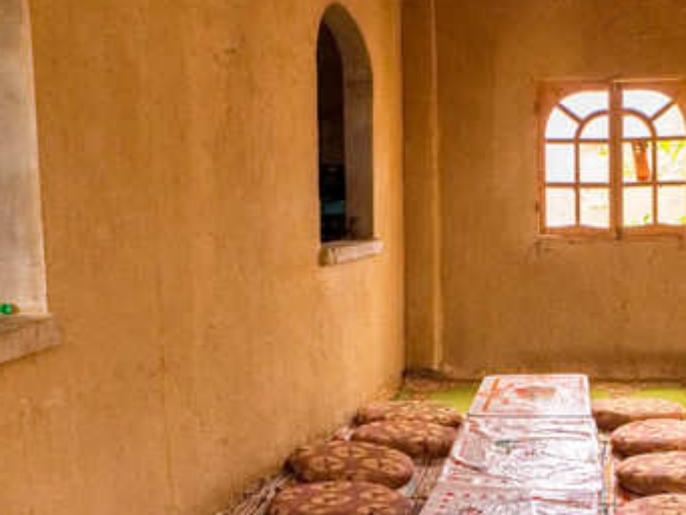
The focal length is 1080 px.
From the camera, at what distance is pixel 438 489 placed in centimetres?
453

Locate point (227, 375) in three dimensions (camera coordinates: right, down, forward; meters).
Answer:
(-0.49, 0.51, 4.69)

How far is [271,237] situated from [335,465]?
3.72ft

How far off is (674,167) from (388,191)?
2.18 meters

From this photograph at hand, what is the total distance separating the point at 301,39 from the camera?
5.74 m

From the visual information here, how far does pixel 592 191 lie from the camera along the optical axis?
8.05 metres

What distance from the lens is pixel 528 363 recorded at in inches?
322

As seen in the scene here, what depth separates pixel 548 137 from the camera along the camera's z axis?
8.11 m

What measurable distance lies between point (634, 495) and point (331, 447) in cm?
149

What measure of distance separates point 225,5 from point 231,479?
2.01 meters

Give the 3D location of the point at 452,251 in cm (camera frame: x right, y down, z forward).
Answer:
(84, -5, 828)

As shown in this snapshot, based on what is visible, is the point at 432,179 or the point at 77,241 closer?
the point at 77,241

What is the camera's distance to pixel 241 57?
4.90m

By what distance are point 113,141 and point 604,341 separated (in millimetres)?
5197

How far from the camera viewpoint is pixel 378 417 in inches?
247

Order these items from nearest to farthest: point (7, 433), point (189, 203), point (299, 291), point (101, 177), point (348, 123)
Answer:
point (7, 433) → point (101, 177) → point (189, 203) → point (299, 291) → point (348, 123)

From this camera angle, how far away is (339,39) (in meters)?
7.03

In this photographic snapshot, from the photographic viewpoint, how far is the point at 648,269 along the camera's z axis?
7.96 metres

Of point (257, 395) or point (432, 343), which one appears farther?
point (432, 343)

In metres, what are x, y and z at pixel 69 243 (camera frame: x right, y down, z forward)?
(-0.83, -0.04, 3.47)

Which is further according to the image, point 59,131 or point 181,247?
point 181,247

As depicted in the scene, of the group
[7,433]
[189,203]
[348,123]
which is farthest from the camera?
[348,123]

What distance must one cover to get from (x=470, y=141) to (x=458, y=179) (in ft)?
0.97
